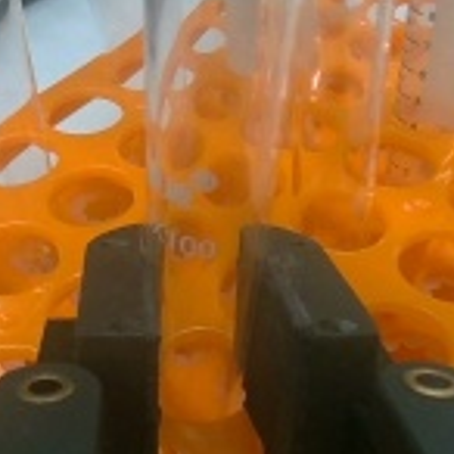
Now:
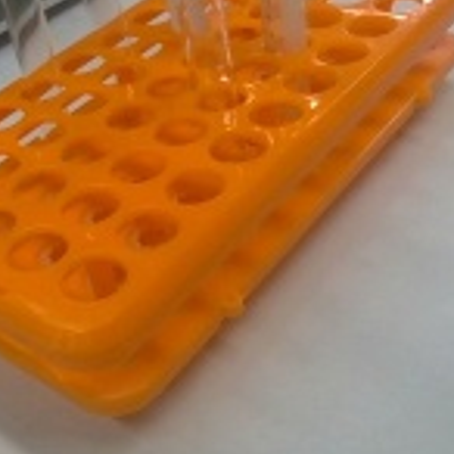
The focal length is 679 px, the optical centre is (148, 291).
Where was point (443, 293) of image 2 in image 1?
out of view
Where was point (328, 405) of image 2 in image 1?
out of view
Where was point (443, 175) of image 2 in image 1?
out of view
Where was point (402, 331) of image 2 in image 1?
out of view
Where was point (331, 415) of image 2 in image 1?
out of view
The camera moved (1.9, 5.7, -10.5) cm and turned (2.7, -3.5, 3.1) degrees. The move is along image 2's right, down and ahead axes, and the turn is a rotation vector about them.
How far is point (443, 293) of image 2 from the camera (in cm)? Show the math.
Same point in image 1: out of view, so can't triangulate
Depth ≈ 22.2 cm
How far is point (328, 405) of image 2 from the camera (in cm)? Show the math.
Same point in image 1: out of view, so can't triangulate
Depth ≈ 19.8 cm
